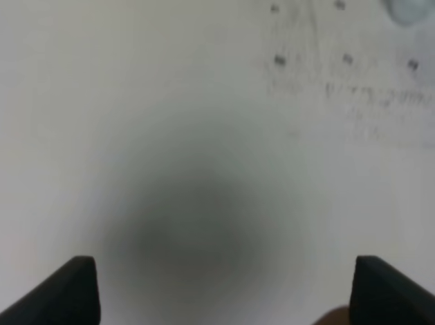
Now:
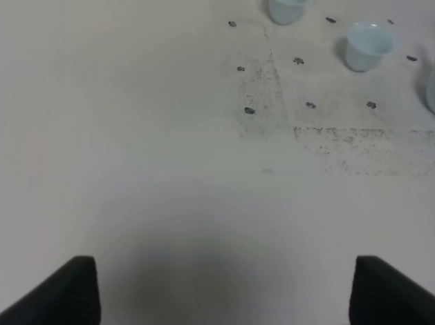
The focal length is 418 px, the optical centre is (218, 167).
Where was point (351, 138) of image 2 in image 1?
[387, 101]
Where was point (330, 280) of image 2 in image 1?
[347, 255]
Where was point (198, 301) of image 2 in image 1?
[210, 266]
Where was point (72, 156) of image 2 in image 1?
[84, 97]
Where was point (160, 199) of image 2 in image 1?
[176, 154]
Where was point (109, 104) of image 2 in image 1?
[126, 40]
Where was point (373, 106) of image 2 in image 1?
[415, 66]
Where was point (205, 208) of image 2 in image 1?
[223, 167]
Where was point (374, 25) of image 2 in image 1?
out of view
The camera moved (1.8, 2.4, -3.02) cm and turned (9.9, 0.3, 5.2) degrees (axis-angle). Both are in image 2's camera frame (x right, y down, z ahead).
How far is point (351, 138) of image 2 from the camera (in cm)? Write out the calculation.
Same point in image 1: (387, 101)
Lens distortion: small
With the camera's turn undone = (387, 101) rotated by (-9.9, -0.3, -5.2) degrees = (379, 159)
Disparity in x = 379 - 351 = 28 px
Pixels from centre = 379 - 218 = 161 px
Depth = (focal length × move right - pixels from centre × move ahead) / disparity = (418 × 1.8 - 161 × (-3.02)) / 28 = (752.4 - (-486.22)) / 28 = 1238.62 / 28 = 44.2 cm
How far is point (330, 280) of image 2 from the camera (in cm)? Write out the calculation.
Same point in image 1: (347, 255)
Lens distortion: small
With the camera's turn undone = (347, 255) rotated by (-9.9, -0.3, -5.2) degrees = (362, 321)
Disparity in y = 321 - 280 = 41 px
Pixels from centre = 321 - 167 = 154 px
Depth = (focal length × move down - pixels from centre × move ahead) / disparity = (418 × 2.4 - 154 × (-3.02)) / 41 = (1003.2 - (-465.08)) / 41 = 1468.28 / 41 = 35.8 cm
